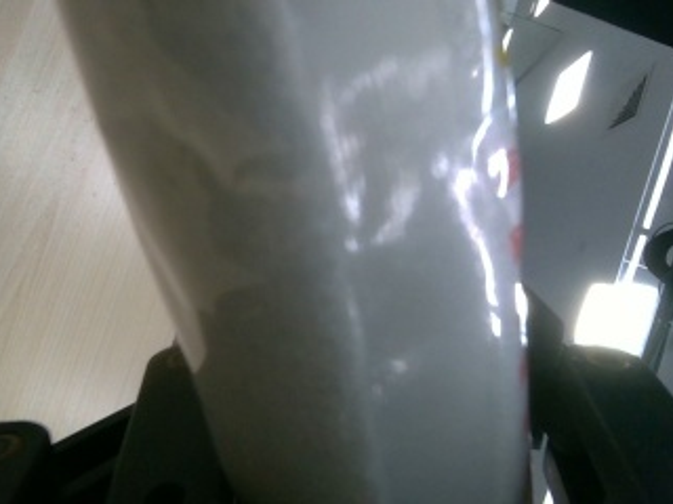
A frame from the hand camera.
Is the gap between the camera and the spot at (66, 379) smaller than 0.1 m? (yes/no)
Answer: no
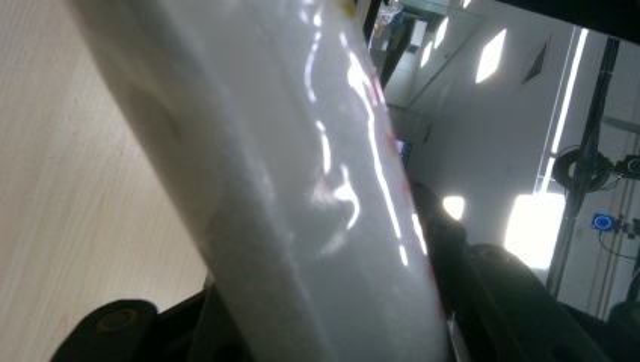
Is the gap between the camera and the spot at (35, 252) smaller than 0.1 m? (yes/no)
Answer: no
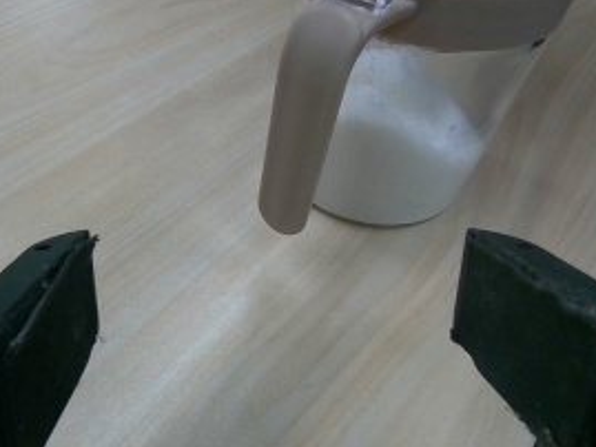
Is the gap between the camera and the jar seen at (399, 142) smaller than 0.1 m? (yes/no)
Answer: no
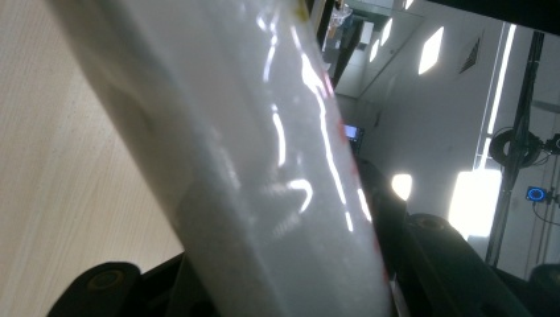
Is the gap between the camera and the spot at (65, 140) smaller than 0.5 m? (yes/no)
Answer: yes
